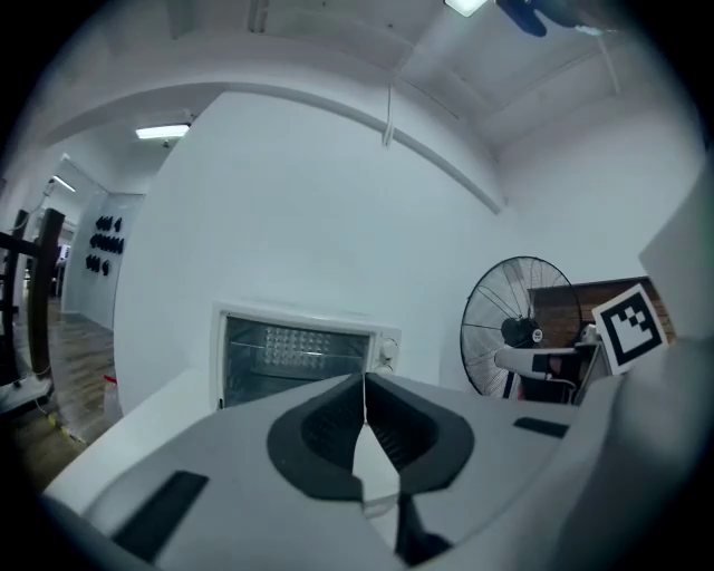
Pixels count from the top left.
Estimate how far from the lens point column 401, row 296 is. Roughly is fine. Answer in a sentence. The camera depth at point column 401, row 296 is 73 centimeters.
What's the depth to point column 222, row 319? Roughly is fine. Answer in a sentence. The depth of point column 222, row 319 is 27 centimeters.
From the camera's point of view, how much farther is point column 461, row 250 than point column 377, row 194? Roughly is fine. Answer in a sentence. Relative to the camera, point column 461, row 250 is deeper than point column 377, row 194 by 21 centimeters.
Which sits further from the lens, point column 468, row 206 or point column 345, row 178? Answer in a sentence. Measured from the camera, the farther of point column 345, row 178 and point column 468, row 206 is point column 468, row 206.
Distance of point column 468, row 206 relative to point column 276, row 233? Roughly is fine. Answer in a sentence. The distance separating point column 276, row 233 and point column 468, row 206 is roughly 127 centimeters.
